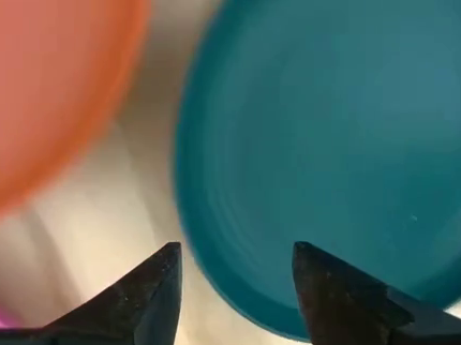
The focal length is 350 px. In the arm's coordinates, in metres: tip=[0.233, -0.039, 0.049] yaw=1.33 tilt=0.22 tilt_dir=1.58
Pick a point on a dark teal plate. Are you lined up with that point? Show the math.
Dark teal plate: at (372, 151)
Going straight down, the gripper lands at: (211, 209)
Offset right in the picture ≈ 0.080 m
Offset up in the picture ≈ 0.021 m
Picture right, in the arm's axes = (cos(yaw), sin(yaw)) = (cos(1.33), sin(1.33)) = (0.238, 0.971)
Picture up, in the arm's axes = (-sin(yaw), cos(yaw)) = (-0.971, 0.238)
Move = offset right * picture right + offset up * picture up = 0.080 * (0.238, 0.971) + 0.021 * (-0.971, 0.238) = (-0.001, 0.083) m
New position = tip + move = (0.233, -0.039) + (-0.001, 0.083) = (0.232, 0.044) m
Distance to move = sqrt((-0.001)^2 + 0.083^2) = 0.083 m
Lined up (within 0.02 m)? 0.083 >= 0.02, so no
